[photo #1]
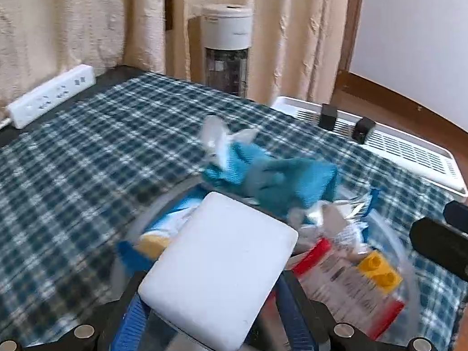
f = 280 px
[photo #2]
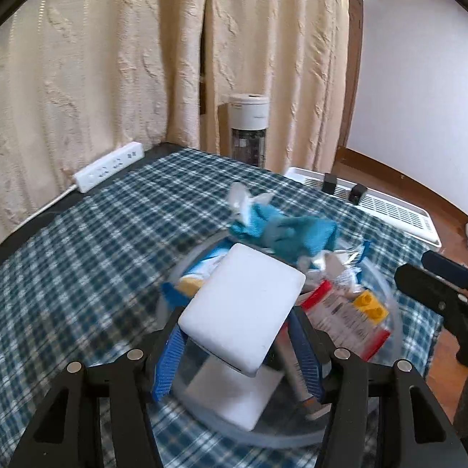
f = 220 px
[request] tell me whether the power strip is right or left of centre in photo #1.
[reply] left
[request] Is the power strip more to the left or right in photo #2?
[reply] left
